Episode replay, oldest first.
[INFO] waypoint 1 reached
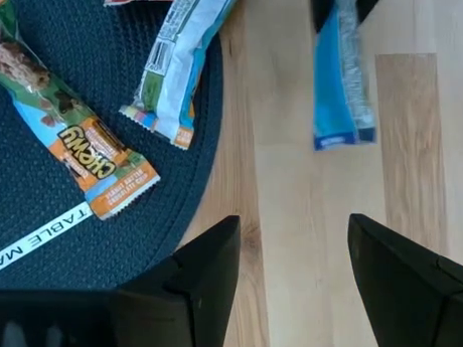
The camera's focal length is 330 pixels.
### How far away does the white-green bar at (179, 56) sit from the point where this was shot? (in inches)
About 7.3 inches.

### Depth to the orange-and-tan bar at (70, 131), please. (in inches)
About 7.3 inches.

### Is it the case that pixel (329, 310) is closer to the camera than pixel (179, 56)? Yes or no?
No.

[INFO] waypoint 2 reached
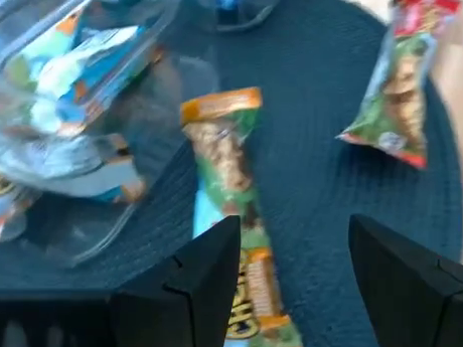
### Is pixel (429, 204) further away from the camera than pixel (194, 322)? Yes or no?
Yes.

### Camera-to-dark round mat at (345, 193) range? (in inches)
About 6.1 inches.

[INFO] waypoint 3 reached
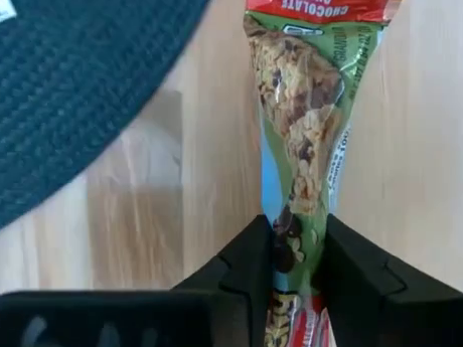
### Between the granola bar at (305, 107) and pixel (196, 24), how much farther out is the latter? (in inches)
About 1.7 inches.

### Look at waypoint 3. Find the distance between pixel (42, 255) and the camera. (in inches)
About 5.1 inches.

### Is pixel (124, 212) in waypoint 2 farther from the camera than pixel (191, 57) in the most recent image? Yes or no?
Yes.

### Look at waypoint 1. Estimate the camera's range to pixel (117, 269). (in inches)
About 8.2 inches.

